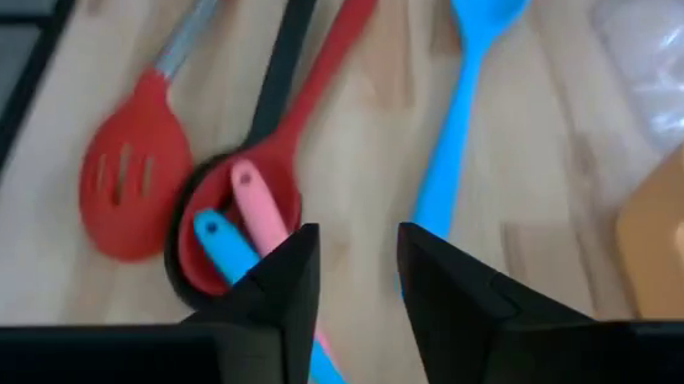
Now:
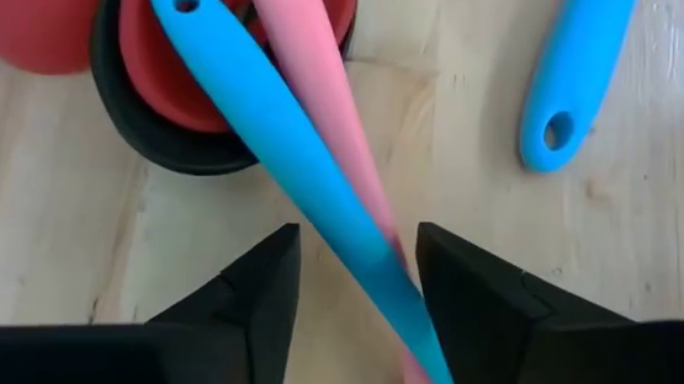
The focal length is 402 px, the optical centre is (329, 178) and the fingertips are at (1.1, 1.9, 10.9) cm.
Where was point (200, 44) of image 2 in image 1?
[217, 248]
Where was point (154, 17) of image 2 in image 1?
[195, 236]
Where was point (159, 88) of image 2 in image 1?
[195, 276]
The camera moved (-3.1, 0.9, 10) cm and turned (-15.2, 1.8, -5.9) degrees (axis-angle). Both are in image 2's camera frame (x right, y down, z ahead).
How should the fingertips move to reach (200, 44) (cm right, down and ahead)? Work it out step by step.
Same point in image 1: (217, 248)
Lens distortion: small
Corrected for the turn = (217, 248) rotated by (15.2, -1.8, 5.9) degrees = (203, 128)
Disparity in y = 128 - 44 = 84 px
Pixels from centre = 128 - 178 = -50 px
Depth = (focal length × move down - pixels from centre × move ahead) / disparity = (402 × 0.9 - (-50) × 10) / 84 = (361.8 - (-500)) / 84 = 861.8 / 84 = 10.3 cm
Right of the camera = (x - centre x) × depth / focal length = (200 - 329) × 10.3 / 402 = -3.3 cm
Down from the camera = (y - centre y) × depth / focal length = (44 - 178) × 10.3 / 402 = -3.4 cm
From the fingertips = (right, down, depth) - fingertips = (-3.3, -3.4, 10.3) - (1.1, 1.9, 10.9) = (-4.4, -5.3, -0.6) cm
Would the fingertips close on that exact spot? no
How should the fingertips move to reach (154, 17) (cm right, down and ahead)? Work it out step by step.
Same point in image 1: (195, 236)
Lens distortion: small
Corrected for the turn = (195, 236) rotated by (15.2, -1.8, 5.9) degrees = (181, 114)
Disparity in y = 114 - 17 = 97 px
Pixels from centre = 114 - 178 = -64 px
Depth = (focal length × move down - pixels from centre × move ahead) / disparity = (402 × 0.9 - (-64) × 10) / 97 = (361.8 - (-640)) / 97 = 1001.8 / 97 = 10.3 cm
Right of the camera = (x - centre x) × depth / focal length = (154 - 329) × 10.3 / 402 = -4.5 cm
Down from the camera = (y - centre y) × depth / focal length = (17 - 178) × 10.3 / 402 = -4.1 cm
From the fingertips = (right, down, depth) - fingertips = (-4.5, -4.1, 10.3) - (1.1, 1.9, 10.9) = (-5.6, -6.0, -0.6) cm
Would the fingertips close on that exact spot? no
